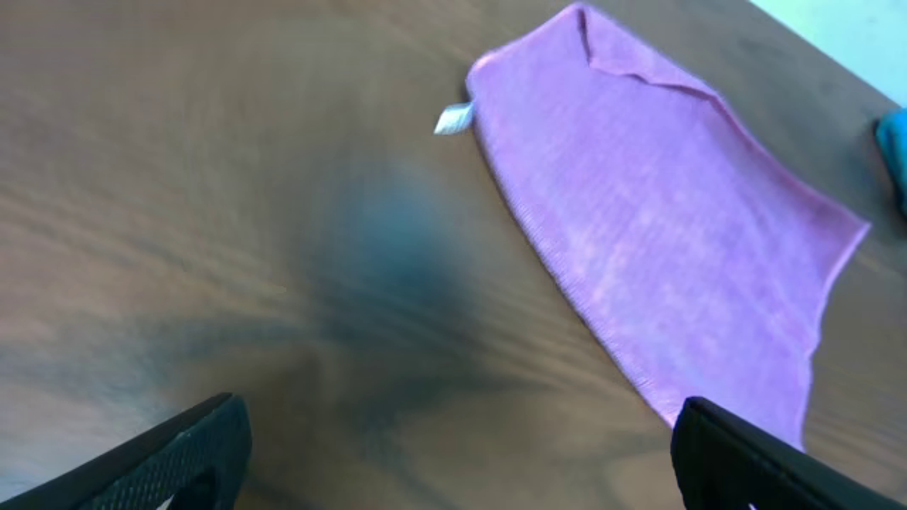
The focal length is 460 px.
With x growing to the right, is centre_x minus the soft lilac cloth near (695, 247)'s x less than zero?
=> yes
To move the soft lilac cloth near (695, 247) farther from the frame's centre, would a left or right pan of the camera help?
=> left
